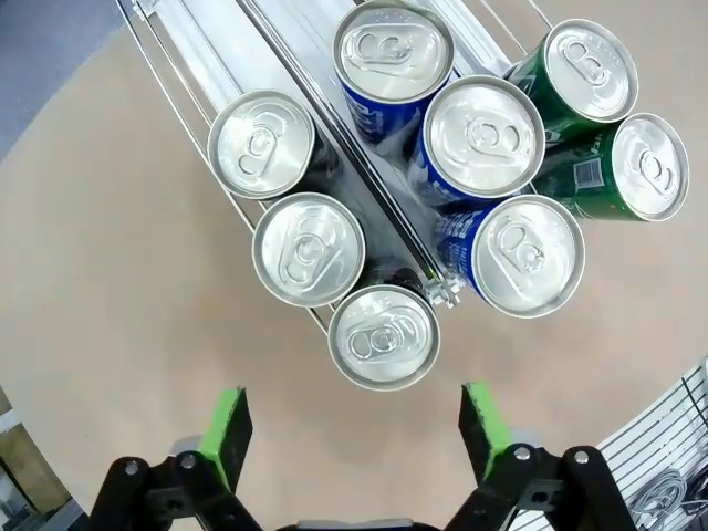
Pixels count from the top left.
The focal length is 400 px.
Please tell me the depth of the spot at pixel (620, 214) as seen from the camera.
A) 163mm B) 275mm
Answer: A)
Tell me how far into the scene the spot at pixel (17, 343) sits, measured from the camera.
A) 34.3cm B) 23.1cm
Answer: A)
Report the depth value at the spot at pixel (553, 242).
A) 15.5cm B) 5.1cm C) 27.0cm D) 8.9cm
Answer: A)
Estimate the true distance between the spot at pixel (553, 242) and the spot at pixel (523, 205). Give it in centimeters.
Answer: 2.1cm
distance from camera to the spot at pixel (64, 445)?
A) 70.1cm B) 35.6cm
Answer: B)
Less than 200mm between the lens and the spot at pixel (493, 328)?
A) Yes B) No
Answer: B)
